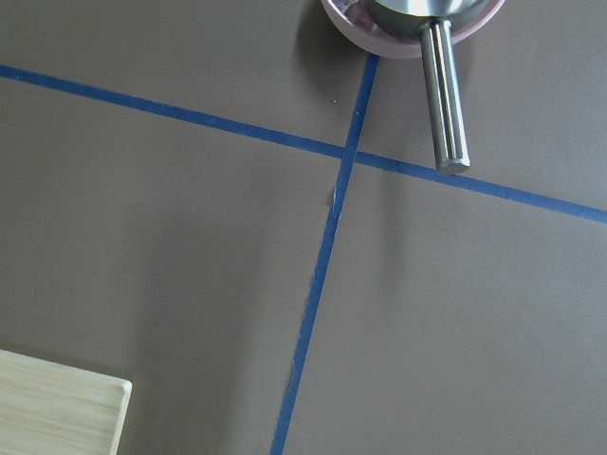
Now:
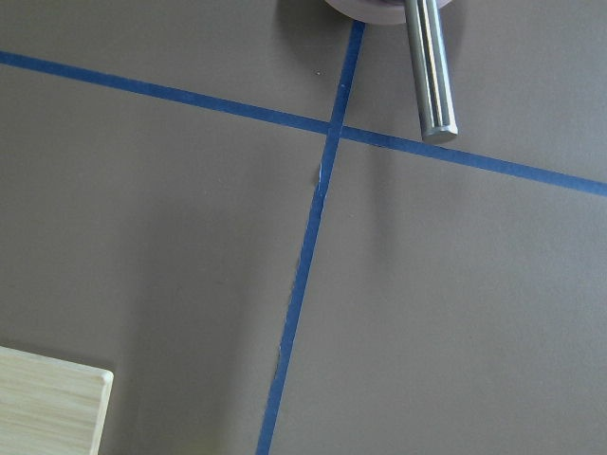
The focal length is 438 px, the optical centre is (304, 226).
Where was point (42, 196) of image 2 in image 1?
[68, 211]
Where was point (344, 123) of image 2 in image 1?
[358, 148]
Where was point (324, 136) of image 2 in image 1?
[339, 160]
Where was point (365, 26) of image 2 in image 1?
[379, 58]
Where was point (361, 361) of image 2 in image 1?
[371, 376]
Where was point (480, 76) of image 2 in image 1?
[487, 107]
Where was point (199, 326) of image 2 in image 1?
[216, 339]
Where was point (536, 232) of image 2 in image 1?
[538, 255]
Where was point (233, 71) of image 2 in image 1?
[254, 97]
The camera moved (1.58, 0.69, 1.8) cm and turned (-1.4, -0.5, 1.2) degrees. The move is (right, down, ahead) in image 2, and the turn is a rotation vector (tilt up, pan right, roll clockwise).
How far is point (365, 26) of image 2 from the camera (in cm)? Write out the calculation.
In image 1: (379, 58)
Lens distortion: small
With the camera's turn undone = (379, 58) rotated by (1.4, 0.5, -1.2) degrees = (380, 44)
Shift in y = 44 - 26 = 18 px
Pixels from centre = 44 - 226 = -182 px
Depth = (focal length * move down - pixels from centre * move ahead) / shift = (438 * 0.69 - (-182) * 1.8) / 18 = (302.22 - (-327.6)) / 18 = 629.82 / 18 = 35.0 cm
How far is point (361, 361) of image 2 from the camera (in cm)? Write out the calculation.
In image 1: (371, 376)
Lens distortion: small
With the camera's turn undone = (371, 376) rotated by (1.4, 0.5, -1.2) degrees = (377, 363)
Shift in x = 377 - 361 = 16 px
Pixels from centre = 377 - 304 = 73 px
Depth = (focal length * move right - pixels from centre * move ahead) / shift = (438 * 1.58 - 73 * 1.8) / 16 = (692.04 - 131.4) / 16 = 560.64 / 16 = 35.0 cm
